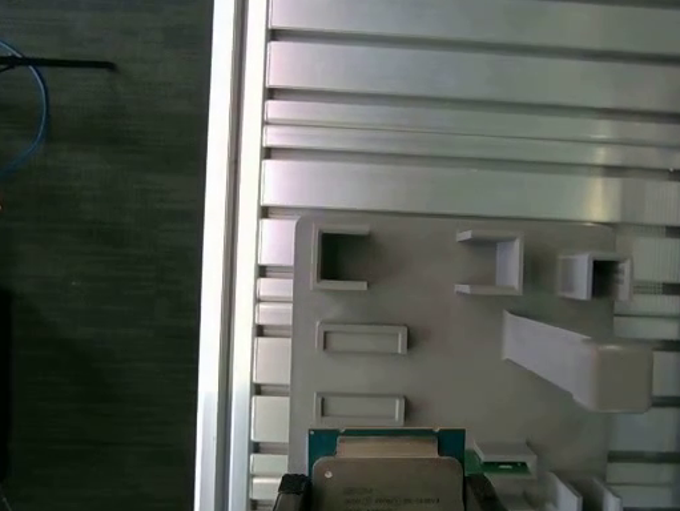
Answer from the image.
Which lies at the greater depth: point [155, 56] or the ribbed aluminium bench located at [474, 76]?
Comparing the ribbed aluminium bench located at [474, 76] and point [155, 56], the more distant object is point [155, 56].
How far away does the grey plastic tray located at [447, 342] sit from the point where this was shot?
Measured from the camera, the grey plastic tray located at [447, 342] is 34.8 centimetres away.
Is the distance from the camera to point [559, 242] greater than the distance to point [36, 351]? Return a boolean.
false
